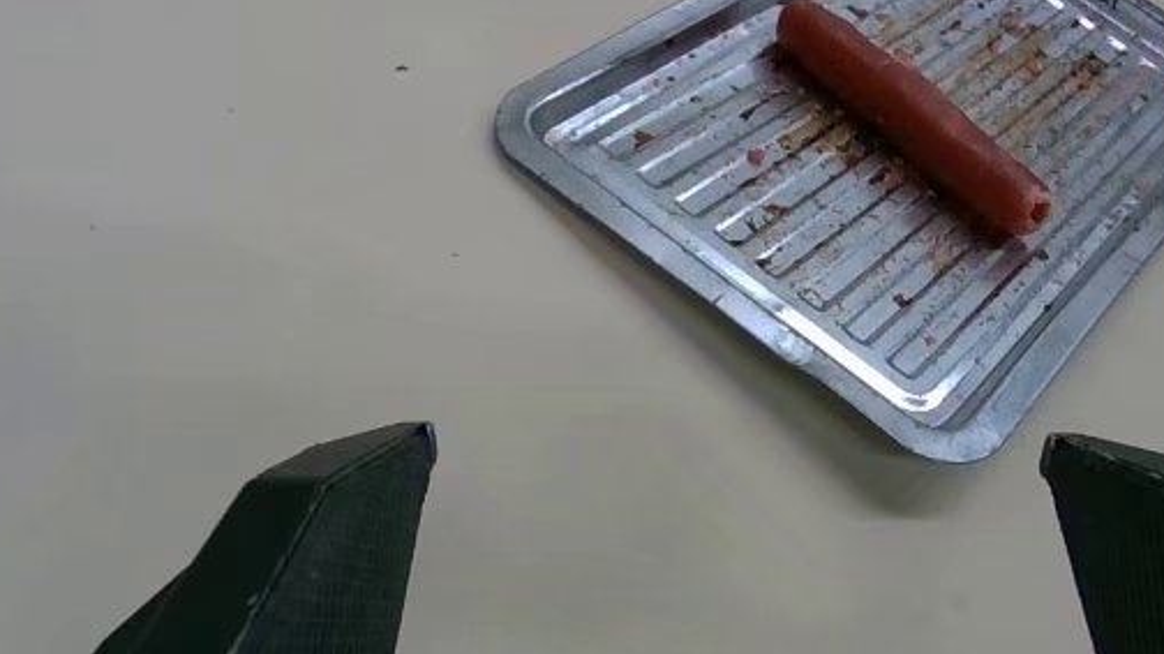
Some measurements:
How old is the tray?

I can't tell from a photo.

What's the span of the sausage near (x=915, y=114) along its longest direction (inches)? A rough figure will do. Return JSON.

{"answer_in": 4}

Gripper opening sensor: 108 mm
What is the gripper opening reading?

The gripper opening reading is 108 mm.

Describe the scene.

A ridged metal tray sits on a pale surface, with a reddish sausage and scattered brown bits on it. Two dark gripper fingers reach in from the bottom of the view.

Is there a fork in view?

No, there is no fork in view.

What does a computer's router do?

A router passes data between networks, such as a home network and the internet.

